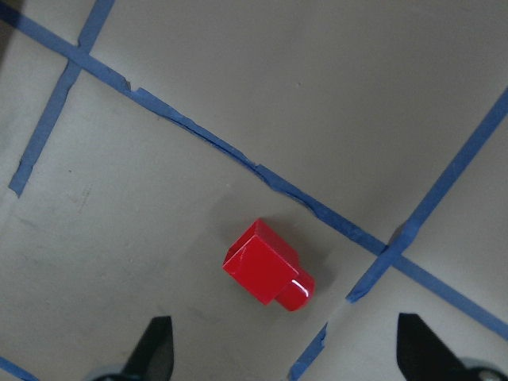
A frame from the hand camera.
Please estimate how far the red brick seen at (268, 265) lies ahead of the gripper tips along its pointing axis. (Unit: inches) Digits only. 2.3
